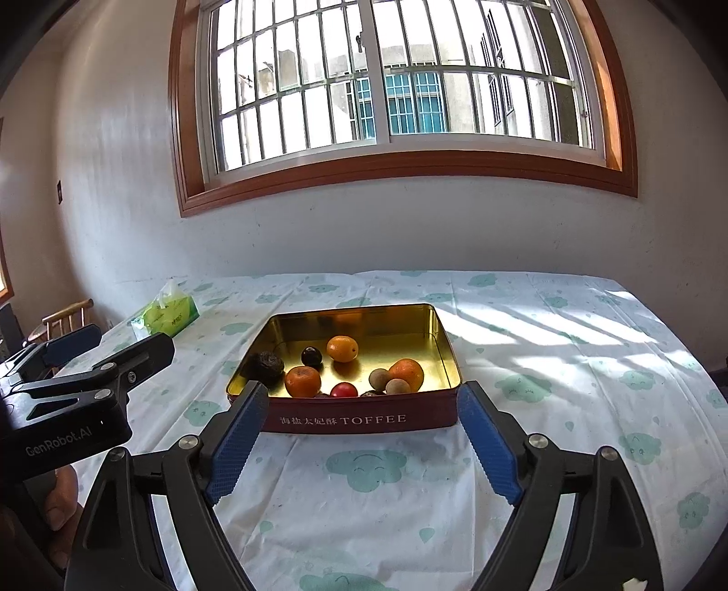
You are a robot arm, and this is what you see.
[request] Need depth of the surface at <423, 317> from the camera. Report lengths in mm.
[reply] Roughly 389 mm from the viewpoint.
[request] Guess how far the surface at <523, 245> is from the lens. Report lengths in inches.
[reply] The depth is 25.2 in.
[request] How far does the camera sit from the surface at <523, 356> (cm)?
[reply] The camera is 32.2 cm from the surface at <523, 356>.
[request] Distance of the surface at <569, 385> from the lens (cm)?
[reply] Roughly 25.8 cm.
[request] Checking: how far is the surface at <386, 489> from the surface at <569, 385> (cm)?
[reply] ~24.1 cm
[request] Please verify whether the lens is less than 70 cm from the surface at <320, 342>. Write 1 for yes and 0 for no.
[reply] 1
